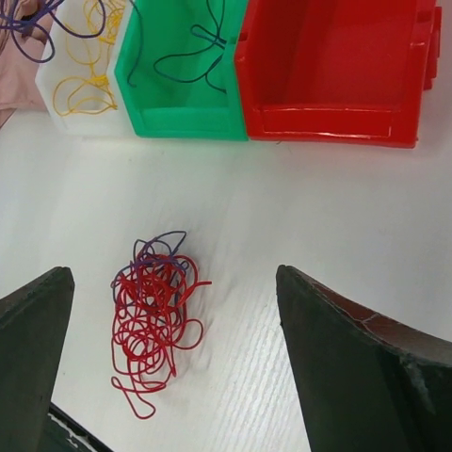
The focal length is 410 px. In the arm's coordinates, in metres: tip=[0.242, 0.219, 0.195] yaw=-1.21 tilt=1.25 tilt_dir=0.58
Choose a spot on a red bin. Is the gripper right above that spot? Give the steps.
Red bin: at (337, 56)
Where the gripper would land: (314, 311)
Error right in the image ≈ 0.041 m
Error up in the image ≈ 0.203 m
Image right, in the arm's axes = (cos(yaw), sin(yaw)) = (cos(-1.21), sin(-1.21)) = (0.353, -0.936)
Image up, in the arm's axes = (-sin(yaw), cos(yaw)) = (0.936, 0.353)
Move = error right · image right + error up · image up = 0.041 · (0.353, -0.936) + 0.203 · (0.936, 0.353) = (0.204, 0.033) m
New position = tip + move = (0.242, 0.219) + (0.204, 0.033) = (0.446, 0.252) m
Distance to move = √(0.204² + 0.033²) = 0.207 m
Lined up (within 0.02 m)? 0.207 ≥ 0.02, so no
